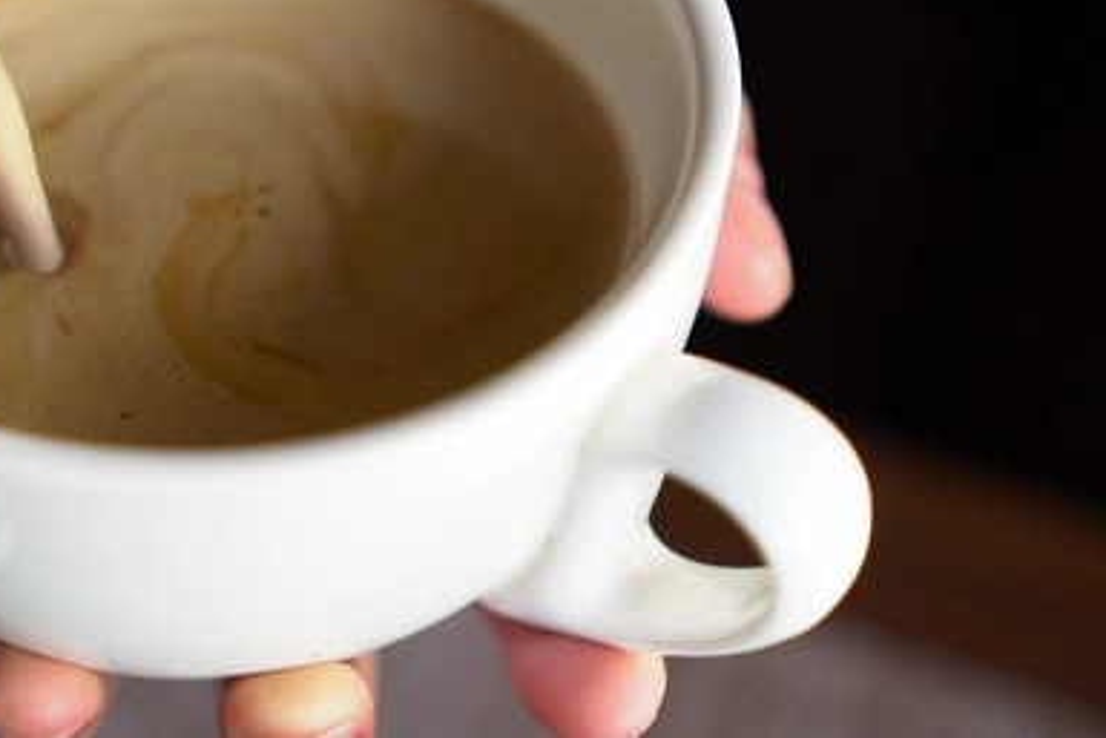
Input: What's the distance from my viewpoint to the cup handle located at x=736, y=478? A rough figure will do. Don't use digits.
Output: Two hundred thirteen millimetres.
